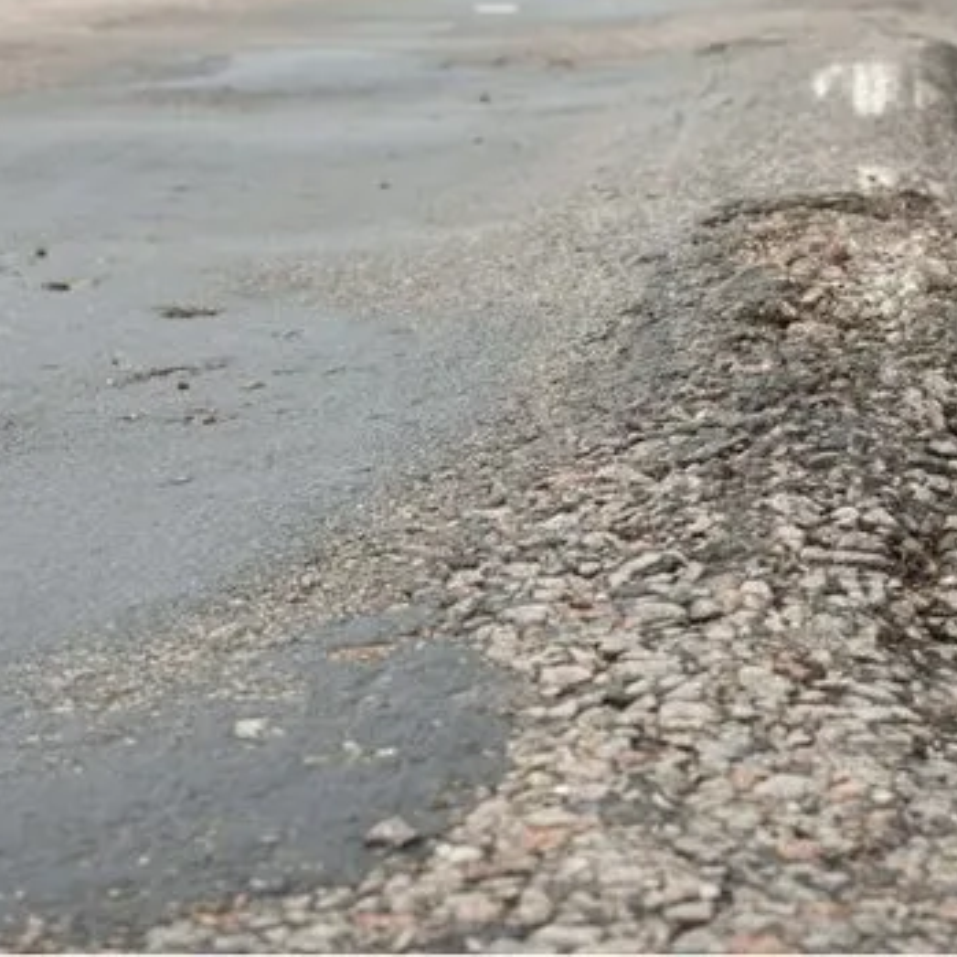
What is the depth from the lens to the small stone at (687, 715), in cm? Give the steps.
Opposite edges: (658, 714), (717, 717)
Real size parallel to the image plane ≈ 8.1 cm
Size in pixels = √((717 − 658)² + (717 − 714)²) = 59 px
Focal length ≈ 1980 px
Depth = focal length × real size ÷ size in pixels = 1980 × 8.1 ÷ 59 = 271.8 cm
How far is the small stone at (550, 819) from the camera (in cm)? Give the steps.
Opposite edges: (525, 817), (581, 817)
Real size parallel to the image plane ≈ 6.9 cm
Size in pixels = 581 − 525 = 56 px
Depth = focal length × real size ÷ size in pixels = 1980 × 6.9 ÷ 56 = 244.0 cm
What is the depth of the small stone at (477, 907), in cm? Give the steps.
Opposite edges: (451, 908), (503, 908)
Real size parallel to the image plane ≈ 6.0 cm
Size in pixels = 503 − 451 = 52 px
Depth = focal length × real size ÷ size in pixels = 1980 × 6.0 ÷ 52 = 228.5 cm
